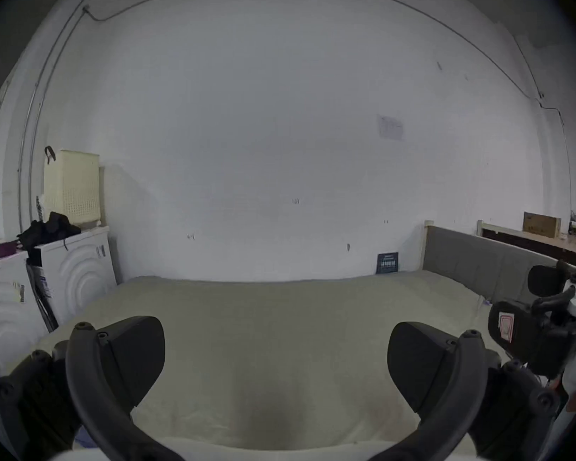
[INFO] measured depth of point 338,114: 110 cm
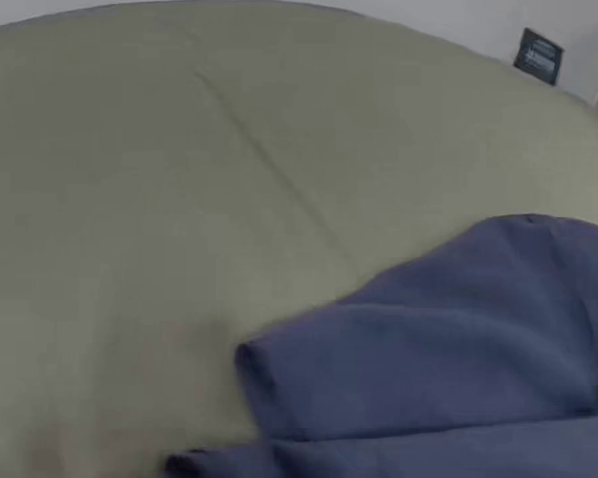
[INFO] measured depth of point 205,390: 11 cm
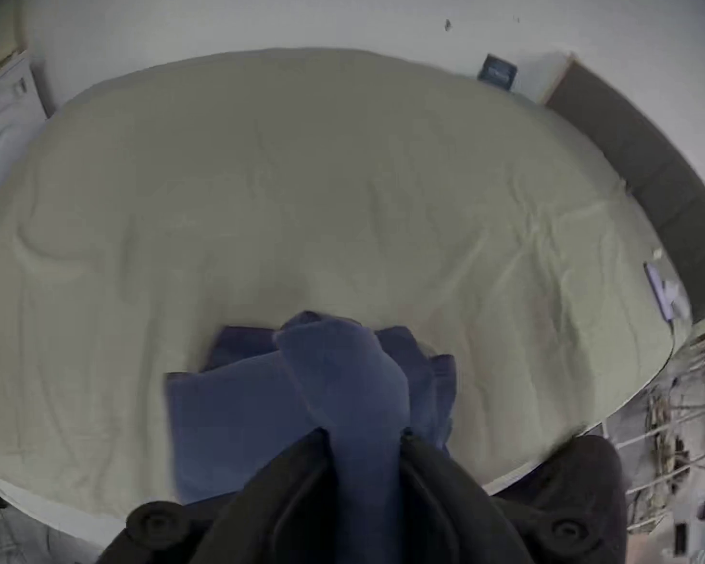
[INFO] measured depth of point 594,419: 23 cm
